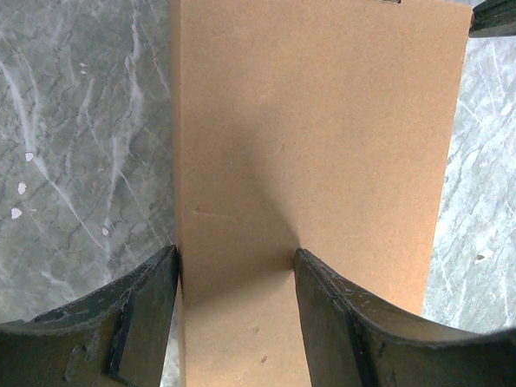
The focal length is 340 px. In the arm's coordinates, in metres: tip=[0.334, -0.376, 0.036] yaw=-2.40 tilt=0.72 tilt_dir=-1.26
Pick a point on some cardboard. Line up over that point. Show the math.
Cardboard: at (314, 106)
Going straight down, the gripper lands at: (242, 253)
Error right in the image ≈ 0.028 m
Error up in the image ≈ 0.061 m
Image right, in the arm's axes = (cos(yaw), sin(yaw)) = (cos(-2.40), sin(-2.40)) = (-0.737, -0.675)
Image up, in the arm's axes = (-sin(yaw), cos(yaw)) = (0.675, -0.737)
Move = error right · image right + error up · image up = 0.028 · (-0.737, -0.675) + 0.061 · (0.675, -0.737) = (0.021, -0.064) m
Target = tip + move = (0.334, -0.376) + (0.021, -0.064) = (0.355, -0.440) m
Distance to move = √(0.021² + (-0.064)²) = 0.067 m
Already lined up (within 0.02 m)? 0.067 ≥ 0.02, so no
